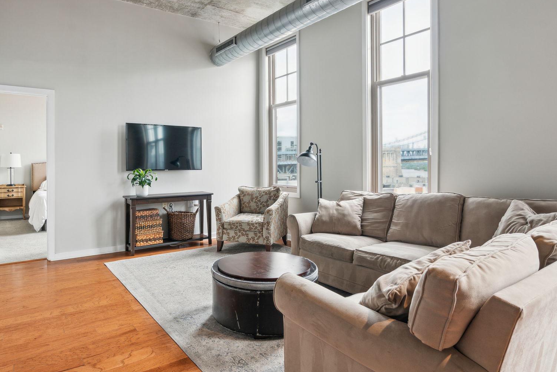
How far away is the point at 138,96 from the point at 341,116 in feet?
9.10

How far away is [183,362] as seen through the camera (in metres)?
2.28

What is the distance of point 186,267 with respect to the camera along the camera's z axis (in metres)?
4.17

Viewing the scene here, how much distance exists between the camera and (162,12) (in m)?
5.15

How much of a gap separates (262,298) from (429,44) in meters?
3.05

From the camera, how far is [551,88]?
9.99 ft

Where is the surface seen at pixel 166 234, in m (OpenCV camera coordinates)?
(-1.62, 0.69, 5.38)

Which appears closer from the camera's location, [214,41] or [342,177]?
[342,177]

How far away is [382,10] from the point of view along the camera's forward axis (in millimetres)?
4316

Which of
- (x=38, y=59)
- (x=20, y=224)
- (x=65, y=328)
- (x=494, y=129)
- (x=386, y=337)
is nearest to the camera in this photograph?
(x=386, y=337)

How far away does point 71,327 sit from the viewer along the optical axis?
8.89 feet

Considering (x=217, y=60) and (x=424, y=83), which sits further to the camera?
(x=217, y=60)

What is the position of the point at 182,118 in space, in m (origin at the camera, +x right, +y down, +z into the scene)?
(-1.44, -1.01, 5.44)

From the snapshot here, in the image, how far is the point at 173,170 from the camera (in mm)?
5350

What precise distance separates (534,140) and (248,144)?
3.97 m

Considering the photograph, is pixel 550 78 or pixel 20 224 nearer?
pixel 550 78

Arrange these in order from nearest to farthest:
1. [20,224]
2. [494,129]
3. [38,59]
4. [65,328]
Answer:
[65,328], [494,129], [38,59], [20,224]

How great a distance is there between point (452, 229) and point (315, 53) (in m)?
3.00

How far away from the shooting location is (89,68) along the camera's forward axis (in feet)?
15.1

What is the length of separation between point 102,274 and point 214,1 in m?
3.67

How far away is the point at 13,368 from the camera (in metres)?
2.17

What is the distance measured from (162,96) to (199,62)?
0.83 m

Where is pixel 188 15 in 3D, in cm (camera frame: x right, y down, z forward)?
(-134, -254, 535)
